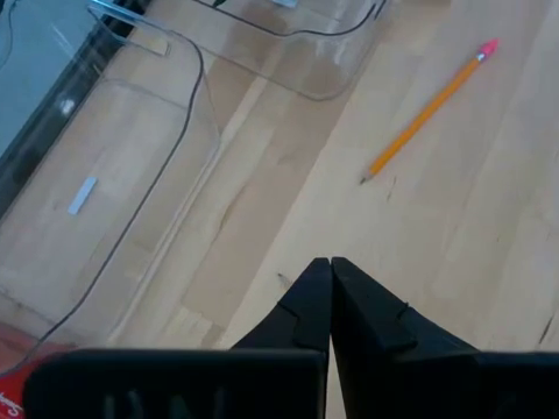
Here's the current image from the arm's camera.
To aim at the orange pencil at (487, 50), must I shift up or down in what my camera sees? up
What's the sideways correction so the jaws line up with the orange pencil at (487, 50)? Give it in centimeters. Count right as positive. 18.1
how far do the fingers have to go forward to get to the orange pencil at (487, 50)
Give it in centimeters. 31.2
